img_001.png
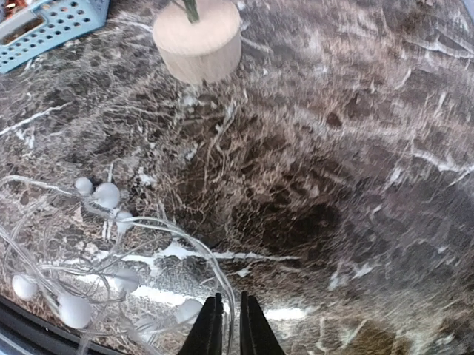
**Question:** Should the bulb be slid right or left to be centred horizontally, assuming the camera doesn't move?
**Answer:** right

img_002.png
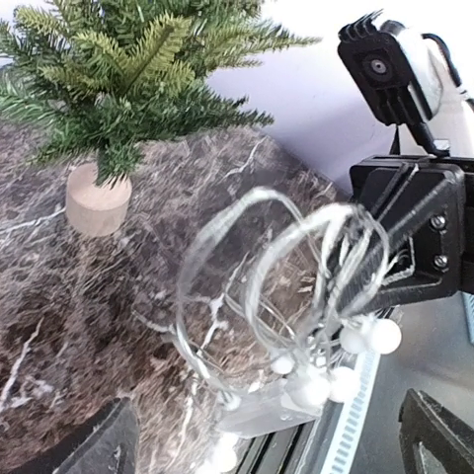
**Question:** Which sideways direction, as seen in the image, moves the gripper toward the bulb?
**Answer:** right

